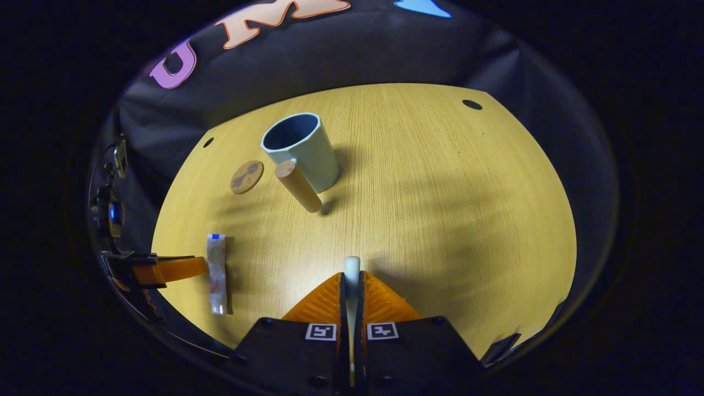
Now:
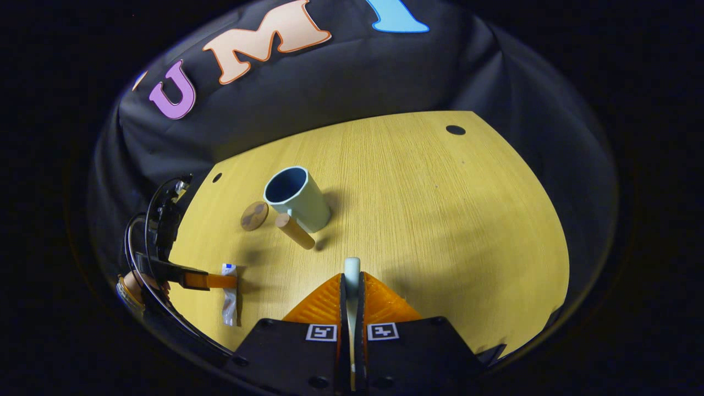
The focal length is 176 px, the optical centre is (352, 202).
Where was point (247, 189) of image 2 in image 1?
[240, 151]
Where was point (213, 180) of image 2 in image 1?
[204, 145]
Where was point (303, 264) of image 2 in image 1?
[306, 232]
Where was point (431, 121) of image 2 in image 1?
[446, 93]
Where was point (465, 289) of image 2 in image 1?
[493, 264]
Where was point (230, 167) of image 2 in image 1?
[223, 131]
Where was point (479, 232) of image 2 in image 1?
[504, 204]
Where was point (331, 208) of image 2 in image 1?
[340, 165]
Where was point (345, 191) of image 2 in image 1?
[356, 148]
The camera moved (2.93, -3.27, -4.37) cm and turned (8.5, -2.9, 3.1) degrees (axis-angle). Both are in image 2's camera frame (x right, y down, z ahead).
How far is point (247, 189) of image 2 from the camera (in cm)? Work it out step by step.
Match in image 1: (240, 151)
Lens distortion: too large to triangulate
Depth: about 41.9 cm
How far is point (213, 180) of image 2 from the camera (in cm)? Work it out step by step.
Match in image 1: (204, 145)
Lens distortion: too large to triangulate
Depth: about 54.9 cm
